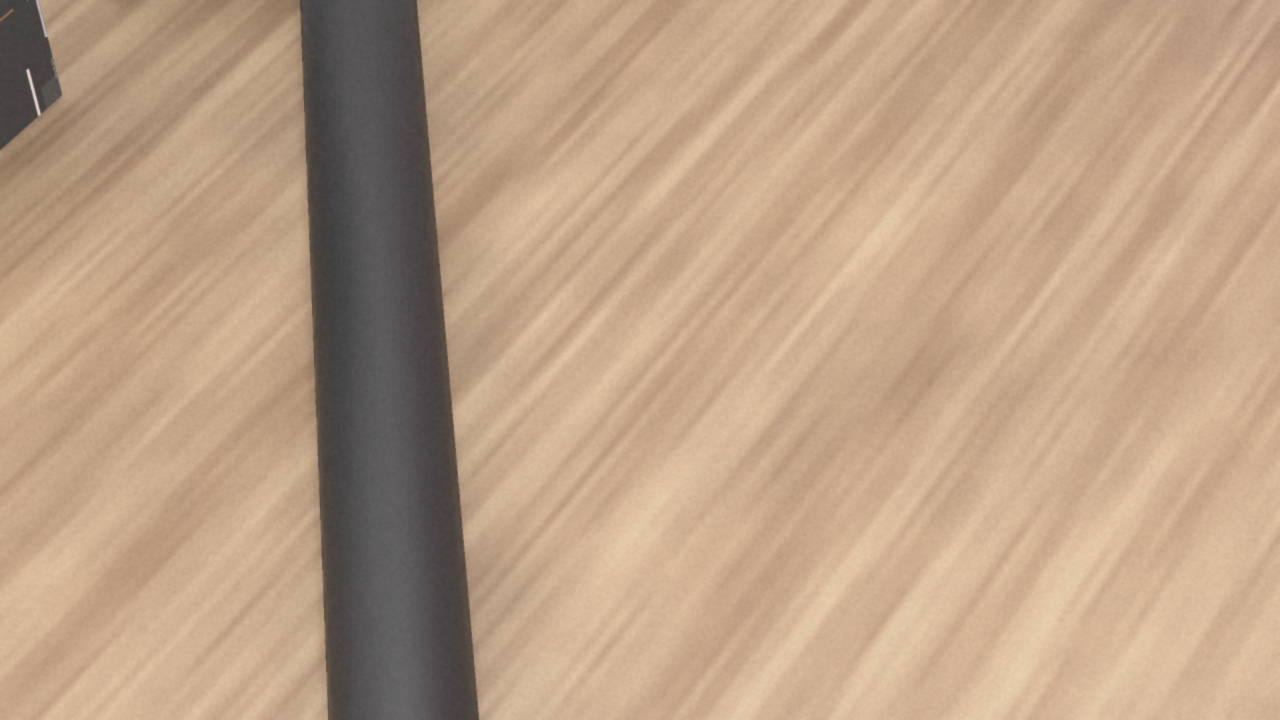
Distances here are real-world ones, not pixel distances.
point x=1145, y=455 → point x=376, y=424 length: 5.6 in.
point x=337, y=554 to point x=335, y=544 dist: 0.1 in.
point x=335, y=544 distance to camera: 18.1 in.
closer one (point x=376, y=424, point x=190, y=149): Point x=376, y=424.
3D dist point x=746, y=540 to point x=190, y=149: 6.2 in.
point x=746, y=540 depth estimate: 19.1 in.
